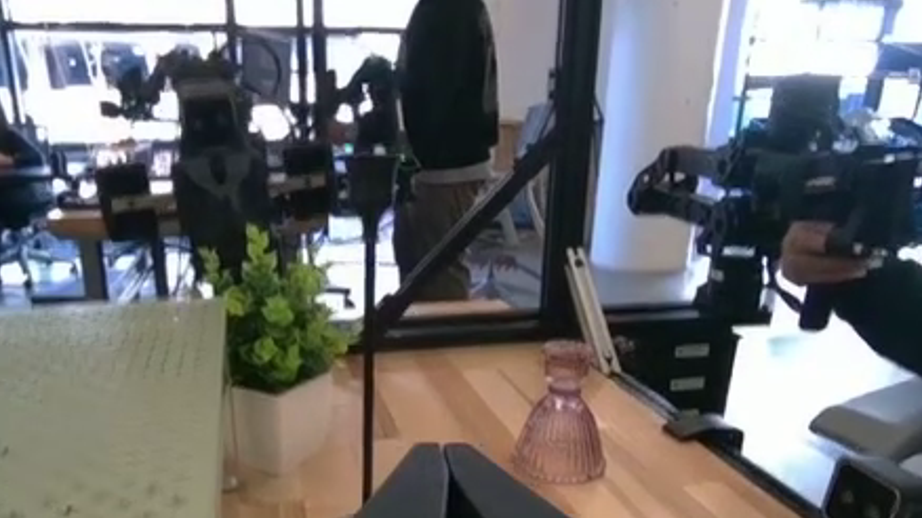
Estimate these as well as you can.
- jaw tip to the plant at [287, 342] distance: 36.1 centimeters
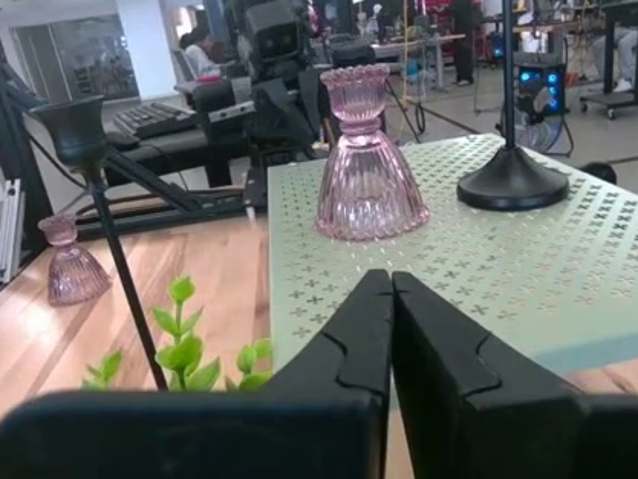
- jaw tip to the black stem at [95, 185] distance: 19.0 centimeters
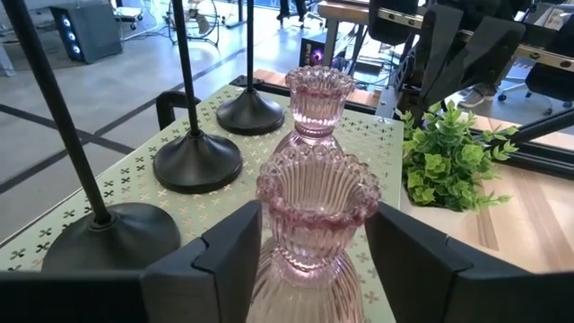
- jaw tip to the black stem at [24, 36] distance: 12.5 centimeters
